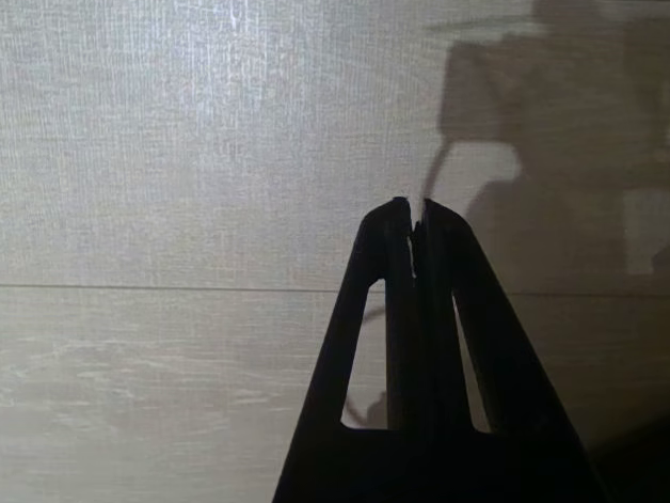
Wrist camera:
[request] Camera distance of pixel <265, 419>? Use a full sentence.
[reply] From the look of it, pixel <265, 419> is 52.7 cm from the camera.
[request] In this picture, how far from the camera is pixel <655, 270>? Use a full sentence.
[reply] In this image, the depth of pixel <655, 270> is roughly 47.4 cm.
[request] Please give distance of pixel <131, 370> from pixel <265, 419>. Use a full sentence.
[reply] The vector from pixel <131, 370> to pixel <265, 419> has a length of 10.6 cm.
